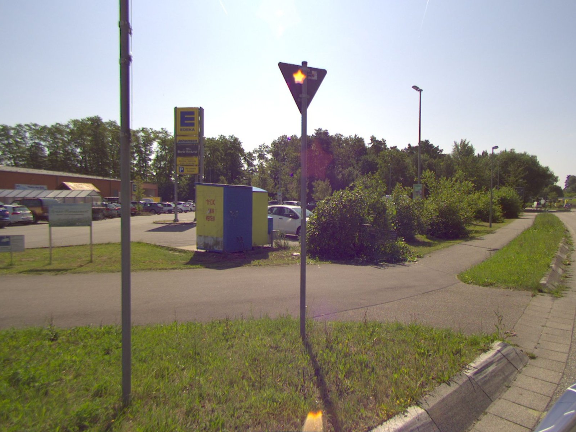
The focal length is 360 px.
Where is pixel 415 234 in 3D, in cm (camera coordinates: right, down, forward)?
(626, 86, 1741)

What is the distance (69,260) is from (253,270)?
17.6 feet

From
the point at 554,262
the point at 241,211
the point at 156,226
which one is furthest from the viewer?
the point at 156,226

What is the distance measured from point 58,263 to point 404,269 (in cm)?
919

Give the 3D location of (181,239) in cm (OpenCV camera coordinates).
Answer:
(-453, 98, 1523)

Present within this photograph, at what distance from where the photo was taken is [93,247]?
39.8 ft

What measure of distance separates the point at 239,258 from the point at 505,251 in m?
8.85

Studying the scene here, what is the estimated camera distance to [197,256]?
10862 mm

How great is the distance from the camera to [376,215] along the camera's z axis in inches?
487

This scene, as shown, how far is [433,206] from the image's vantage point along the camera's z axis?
20622mm

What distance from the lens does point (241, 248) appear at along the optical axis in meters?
11.3

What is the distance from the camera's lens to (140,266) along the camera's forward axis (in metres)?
9.05

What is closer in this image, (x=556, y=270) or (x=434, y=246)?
(x=556, y=270)

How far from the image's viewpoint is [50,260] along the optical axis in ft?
32.6

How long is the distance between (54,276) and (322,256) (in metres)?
7.20

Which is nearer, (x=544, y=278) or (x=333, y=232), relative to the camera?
(x=544, y=278)

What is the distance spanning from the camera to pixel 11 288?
6.76 meters

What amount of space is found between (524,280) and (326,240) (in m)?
5.81

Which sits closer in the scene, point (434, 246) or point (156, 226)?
point (434, 246)

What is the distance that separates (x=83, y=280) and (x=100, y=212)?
2772 cm

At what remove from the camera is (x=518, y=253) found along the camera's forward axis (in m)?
10.7

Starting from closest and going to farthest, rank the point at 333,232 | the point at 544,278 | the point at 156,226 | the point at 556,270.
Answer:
the point at 544,278
the point at 556,270
the point at 333,232
the point at 156,226

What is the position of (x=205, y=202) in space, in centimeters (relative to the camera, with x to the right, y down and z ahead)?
(-261, -41, 1138)
